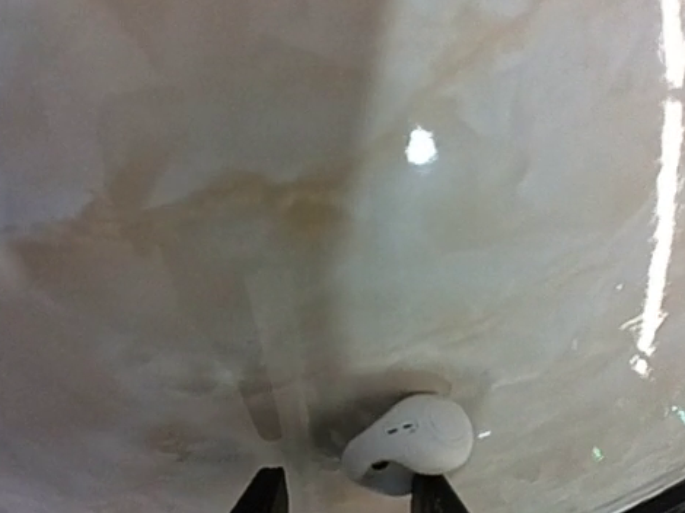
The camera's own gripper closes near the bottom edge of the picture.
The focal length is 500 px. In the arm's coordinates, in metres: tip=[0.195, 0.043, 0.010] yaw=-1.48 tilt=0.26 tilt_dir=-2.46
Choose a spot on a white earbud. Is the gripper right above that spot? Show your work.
White earbud: at (424, 437)
Where the gripper would land: (342, 451)
Gap right in the image ≈ 0.014 m
Gap up in the image ≈ 0.018 m
Image right, in the arm's axes = (cos(yaw), sin(yaw)) = (cos(-1.48), sin(-1.48)) = (0.091, -0.996)
Image up, in the arm's axes = (-sin(yaw), cos(yaw)) = (0.996, 0.091)
Move = gap right * image right + gap up * image up = 0.014 * (0.091, -0.996) + 0.018 * (0.996, 0.091) = (0.019, -0.012) m
Goal = tip + move = (0.195, 0.043) + (0.019, -0.012) = (0.214, 0.031) m
Length of the move = sqrt(0.019^2 + (-0.012)^2) = 0.022 m
Lined up (within 0.02 m)? 0.022 >= 0.02, so no
